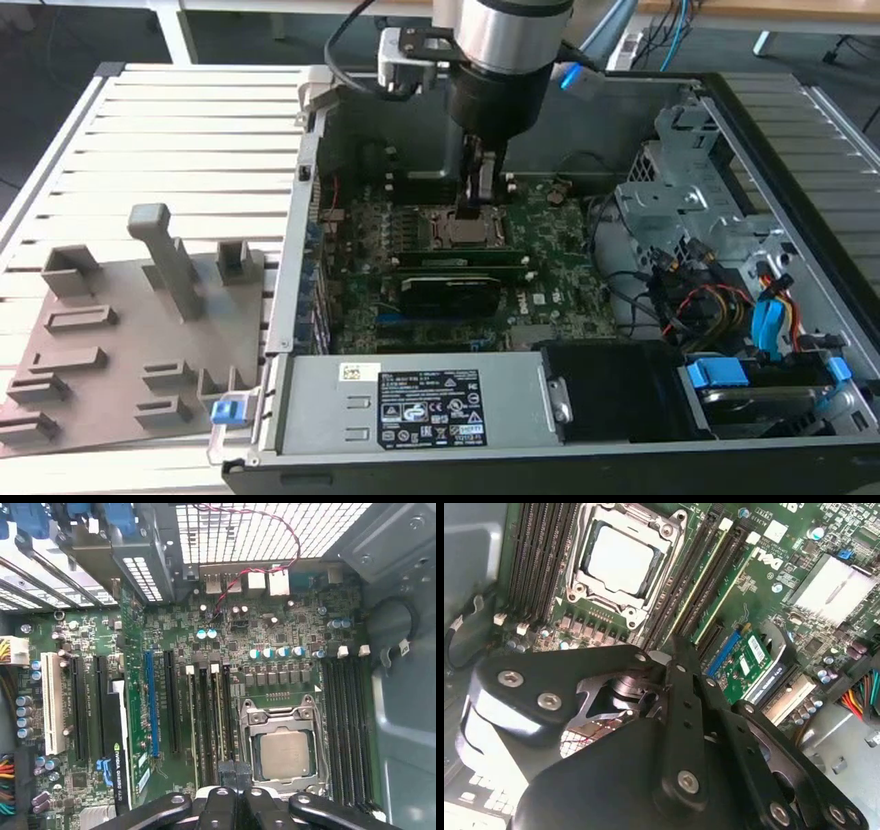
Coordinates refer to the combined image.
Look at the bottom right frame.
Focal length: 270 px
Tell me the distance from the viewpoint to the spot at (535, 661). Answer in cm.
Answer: about 8.6 centimeters
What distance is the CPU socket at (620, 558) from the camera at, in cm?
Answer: about 20.6 centimeters
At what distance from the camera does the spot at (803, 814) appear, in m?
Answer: about 0.087 meters
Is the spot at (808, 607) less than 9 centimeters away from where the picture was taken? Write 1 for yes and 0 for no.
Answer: 0
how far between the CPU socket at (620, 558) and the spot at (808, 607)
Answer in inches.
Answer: about 6.0 inches
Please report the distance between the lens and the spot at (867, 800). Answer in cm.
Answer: about 20.3 centimeters
